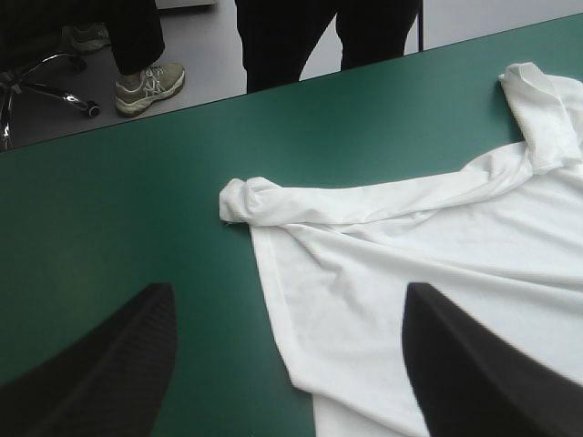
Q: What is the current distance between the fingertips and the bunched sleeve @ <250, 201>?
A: My estimate: 40.6 centimetres.
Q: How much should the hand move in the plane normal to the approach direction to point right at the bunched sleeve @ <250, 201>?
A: It's 4.1 centimetres to the left and 11.9 centimetres down in the gripper's frame.
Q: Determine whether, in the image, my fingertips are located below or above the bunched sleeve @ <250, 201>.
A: In the image, the fingertips are below the bunched sleeve @ <250, 201>.
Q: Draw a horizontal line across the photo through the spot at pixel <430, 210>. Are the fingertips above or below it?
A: The fingertips appear below the spot at pixel <430, 210> in the photo.
